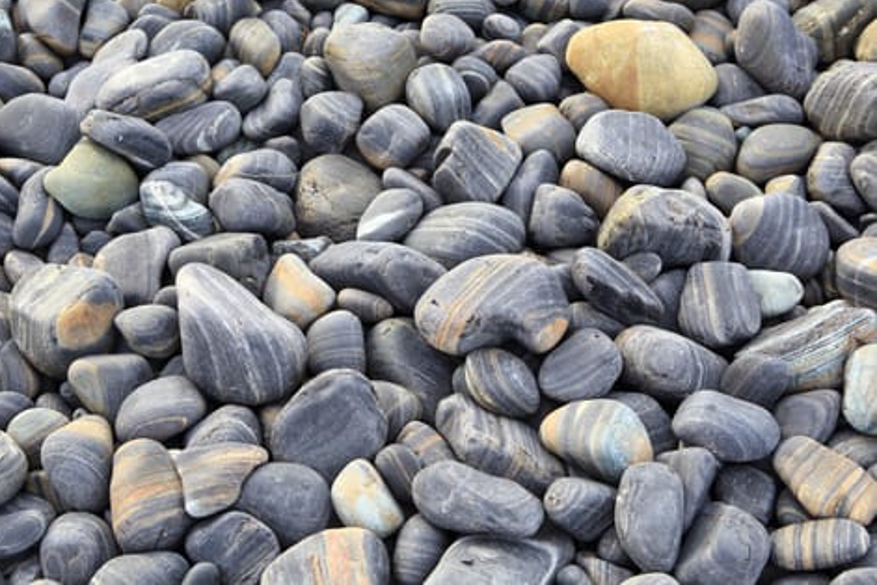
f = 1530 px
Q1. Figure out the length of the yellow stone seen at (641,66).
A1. 95 millimeters

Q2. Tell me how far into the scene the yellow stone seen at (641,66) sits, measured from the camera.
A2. 946 millimeters

